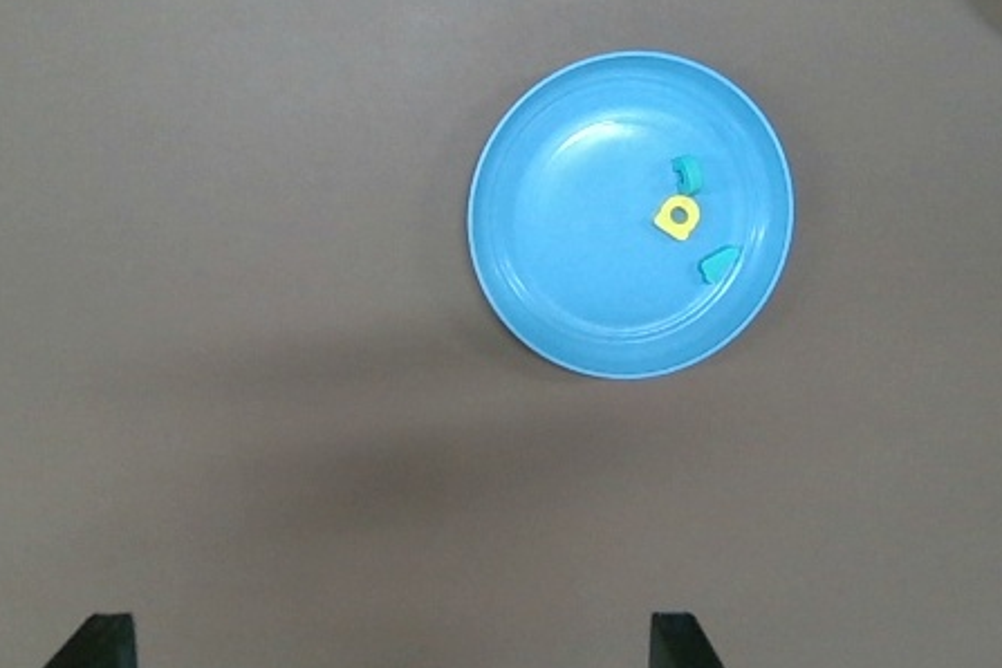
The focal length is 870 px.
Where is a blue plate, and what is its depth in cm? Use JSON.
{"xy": [610, 299], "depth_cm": 54.8}
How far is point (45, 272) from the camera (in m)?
0.542
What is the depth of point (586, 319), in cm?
54.9
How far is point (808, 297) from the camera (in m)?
0.557
